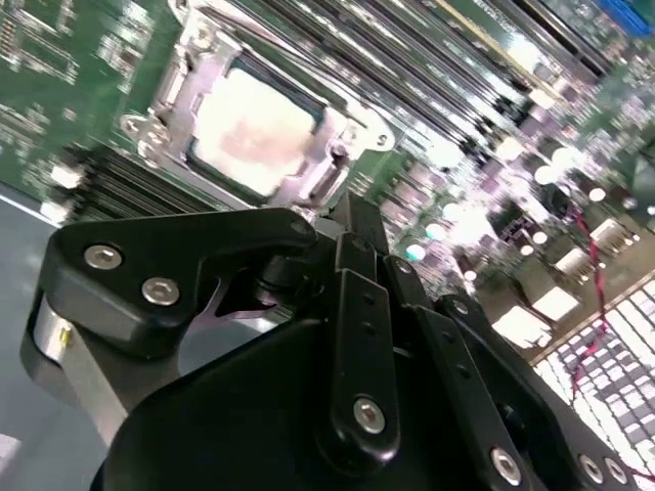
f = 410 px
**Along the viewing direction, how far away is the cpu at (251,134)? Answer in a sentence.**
From where the picture was taken, the cpu at (251,134) is about 0.169 metres away.

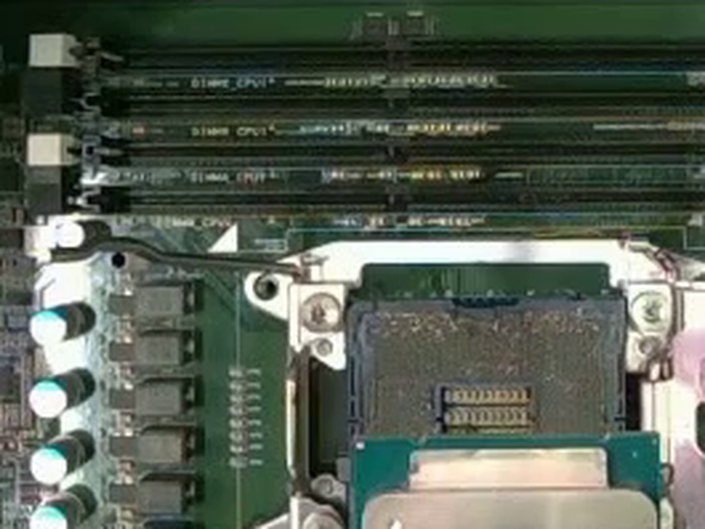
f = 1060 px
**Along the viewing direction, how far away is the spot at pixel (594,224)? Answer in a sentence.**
From where the picture was taken, the spot at pixel (594,224) is about 0.224 metres away.

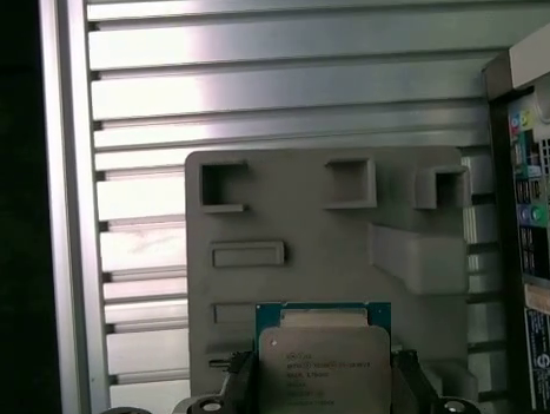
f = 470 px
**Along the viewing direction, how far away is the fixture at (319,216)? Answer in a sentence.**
From where the picture was taken, the fixture at (319,216) is about 0.365 metres away.

